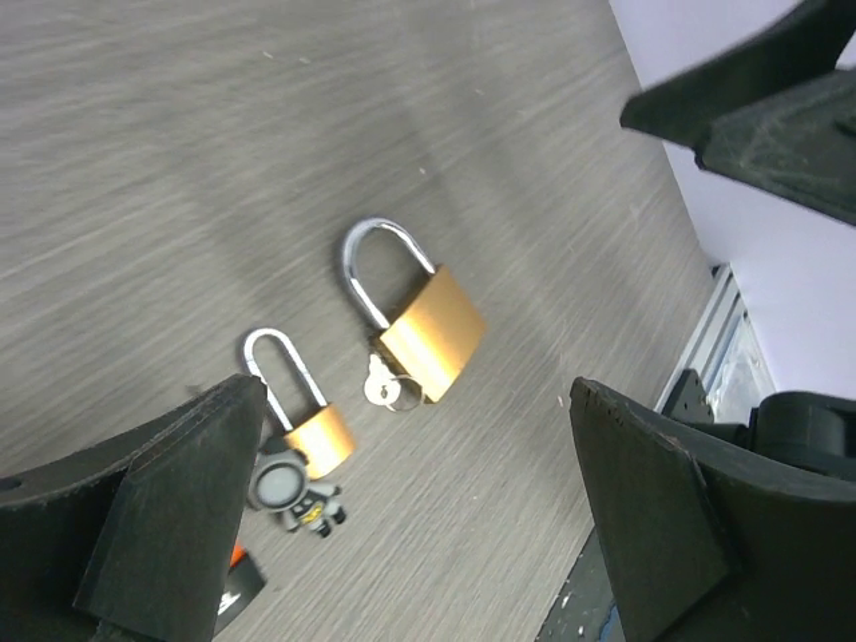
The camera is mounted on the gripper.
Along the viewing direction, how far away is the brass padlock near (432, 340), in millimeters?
289 mm
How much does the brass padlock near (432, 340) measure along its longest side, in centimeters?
9.6 cm
